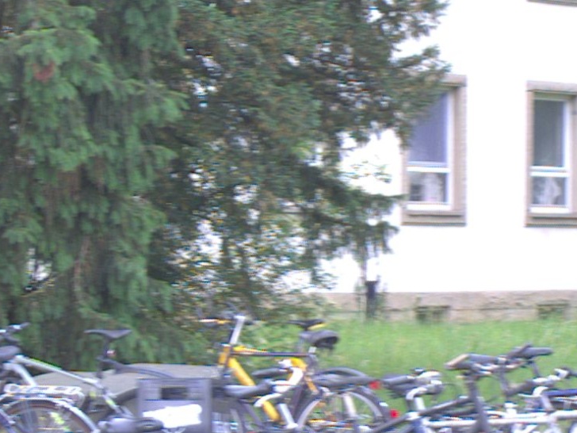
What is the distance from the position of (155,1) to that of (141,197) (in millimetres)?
1440

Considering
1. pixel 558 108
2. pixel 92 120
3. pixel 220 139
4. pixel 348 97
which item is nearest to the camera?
pixel 92 120

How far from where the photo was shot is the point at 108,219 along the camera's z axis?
19.5 metres

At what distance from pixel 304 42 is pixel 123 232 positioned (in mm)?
3082

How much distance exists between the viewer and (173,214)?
2381 cm

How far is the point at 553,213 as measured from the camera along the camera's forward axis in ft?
139

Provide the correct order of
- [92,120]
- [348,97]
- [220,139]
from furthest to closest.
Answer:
[348,97] → [220,139] → [92,120]

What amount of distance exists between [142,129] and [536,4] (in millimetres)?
23808

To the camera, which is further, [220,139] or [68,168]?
[220,139]

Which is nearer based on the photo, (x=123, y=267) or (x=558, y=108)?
(x=123, y=267)

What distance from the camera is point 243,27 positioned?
70.7ft

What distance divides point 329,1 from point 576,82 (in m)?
19.9

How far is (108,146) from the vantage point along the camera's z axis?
18683mm

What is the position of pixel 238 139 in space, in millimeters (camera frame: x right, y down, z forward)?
(-412, -632, 22371)

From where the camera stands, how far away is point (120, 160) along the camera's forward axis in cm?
1898

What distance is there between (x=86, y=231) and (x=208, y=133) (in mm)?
3112

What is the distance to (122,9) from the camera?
870 inches

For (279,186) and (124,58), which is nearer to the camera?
(124,58)

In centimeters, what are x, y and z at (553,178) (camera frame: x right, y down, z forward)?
(413, -58, 4247)

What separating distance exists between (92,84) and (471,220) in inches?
894

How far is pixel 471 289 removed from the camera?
4101cm

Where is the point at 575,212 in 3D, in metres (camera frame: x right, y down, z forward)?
(4.53, -0.05, 43.17)

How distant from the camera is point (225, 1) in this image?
22662 mm
